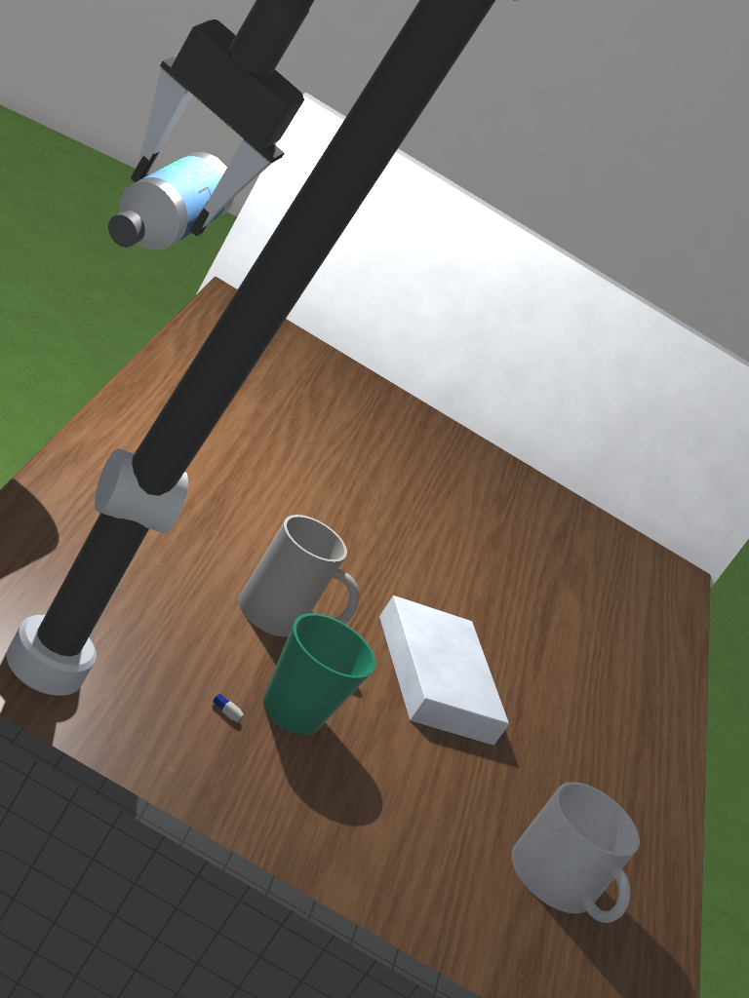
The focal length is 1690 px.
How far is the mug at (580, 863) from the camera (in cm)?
159.2
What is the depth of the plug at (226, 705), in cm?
149.1
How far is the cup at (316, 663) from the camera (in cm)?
153.5
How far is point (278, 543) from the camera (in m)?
1.610
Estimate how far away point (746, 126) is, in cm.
437.2
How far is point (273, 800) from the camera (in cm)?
143.3
